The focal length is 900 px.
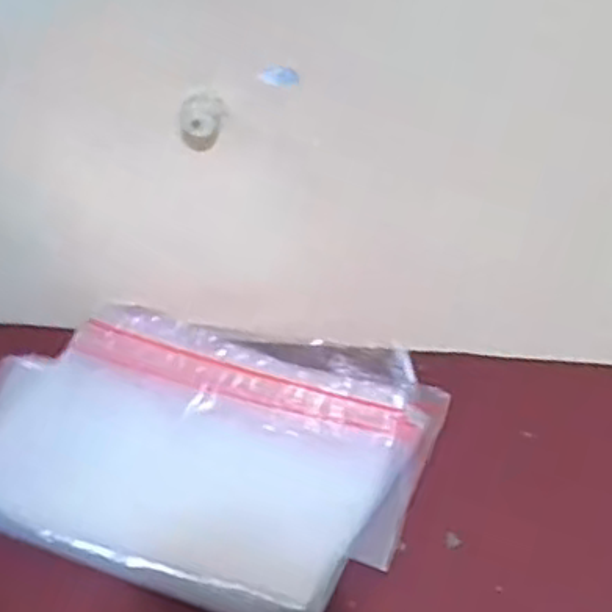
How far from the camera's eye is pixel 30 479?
0.674 meters

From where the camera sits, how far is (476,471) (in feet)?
2.288

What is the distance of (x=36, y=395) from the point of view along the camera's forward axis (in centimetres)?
73.7

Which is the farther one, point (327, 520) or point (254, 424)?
point (254, 424)

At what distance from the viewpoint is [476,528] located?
65.9 cm

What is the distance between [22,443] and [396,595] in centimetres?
30.8

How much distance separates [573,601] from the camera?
62.1 centimetres

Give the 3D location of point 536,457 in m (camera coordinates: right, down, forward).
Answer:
(0.180, 0.119, 0.717)

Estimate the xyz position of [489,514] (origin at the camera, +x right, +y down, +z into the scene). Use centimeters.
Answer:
(13.4, 15.3, 67.0)

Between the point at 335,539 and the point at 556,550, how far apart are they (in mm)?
160

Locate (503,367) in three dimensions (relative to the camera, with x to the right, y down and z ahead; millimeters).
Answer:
(173, 54, 802)

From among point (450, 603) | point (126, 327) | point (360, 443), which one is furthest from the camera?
point (126, 327)

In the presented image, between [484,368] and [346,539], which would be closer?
[346,539]

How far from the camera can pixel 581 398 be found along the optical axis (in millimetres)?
791

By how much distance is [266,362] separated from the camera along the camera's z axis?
0.765 m

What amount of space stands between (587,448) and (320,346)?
236 mm

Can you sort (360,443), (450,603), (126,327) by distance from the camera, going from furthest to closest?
1. (126,327)
2. (360,443)
3. (450,603)

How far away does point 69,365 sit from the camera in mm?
764

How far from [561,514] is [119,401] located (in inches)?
13.99

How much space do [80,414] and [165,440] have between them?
7.5 centimetres

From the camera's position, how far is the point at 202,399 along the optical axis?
74.2cm

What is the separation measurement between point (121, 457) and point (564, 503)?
33.7cm

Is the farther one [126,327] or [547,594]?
[126,327]
